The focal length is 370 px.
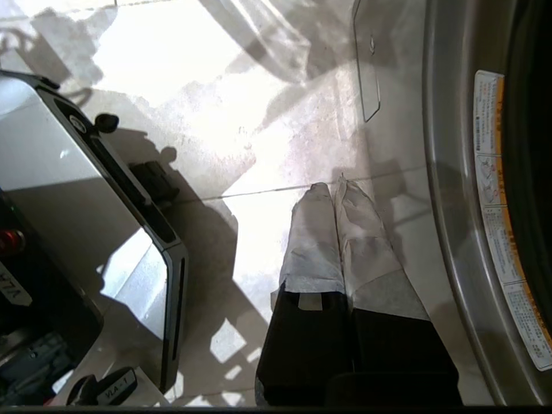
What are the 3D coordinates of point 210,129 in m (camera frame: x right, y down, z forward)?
(-0.106, -0.127, 0.618)

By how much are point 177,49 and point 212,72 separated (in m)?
0.07

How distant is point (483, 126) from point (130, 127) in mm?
529

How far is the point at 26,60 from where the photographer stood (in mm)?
631

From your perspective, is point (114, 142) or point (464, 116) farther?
point (114, 142)

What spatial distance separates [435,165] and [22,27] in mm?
679

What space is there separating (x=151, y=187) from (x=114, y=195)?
0.400 ft

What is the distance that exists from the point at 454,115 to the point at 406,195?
12.6cm

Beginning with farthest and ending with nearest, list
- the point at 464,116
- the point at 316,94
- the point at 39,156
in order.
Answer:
the point at 316,94 > the point at 39,156 > the point at 464,116

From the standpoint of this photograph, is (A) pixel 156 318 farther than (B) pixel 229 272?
No

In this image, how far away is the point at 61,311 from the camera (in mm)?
396

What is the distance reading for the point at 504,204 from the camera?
0.902 feet

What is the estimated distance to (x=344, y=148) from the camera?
0.60 m

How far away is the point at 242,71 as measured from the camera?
61.1 centimetres

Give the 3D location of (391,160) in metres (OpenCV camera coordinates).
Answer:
(0.146, -0.059, 0.459)

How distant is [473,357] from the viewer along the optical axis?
0.30 m

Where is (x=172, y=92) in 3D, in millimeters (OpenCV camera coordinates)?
(-167, -185, 619)

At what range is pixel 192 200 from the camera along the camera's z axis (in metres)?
0.62

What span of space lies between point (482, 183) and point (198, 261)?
45.8cm

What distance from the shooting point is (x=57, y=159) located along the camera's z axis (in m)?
0.39

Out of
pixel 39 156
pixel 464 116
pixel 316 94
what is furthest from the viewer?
pixel 316 94

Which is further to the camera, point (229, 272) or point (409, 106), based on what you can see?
point (229, 272)

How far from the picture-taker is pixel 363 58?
528 millimetres
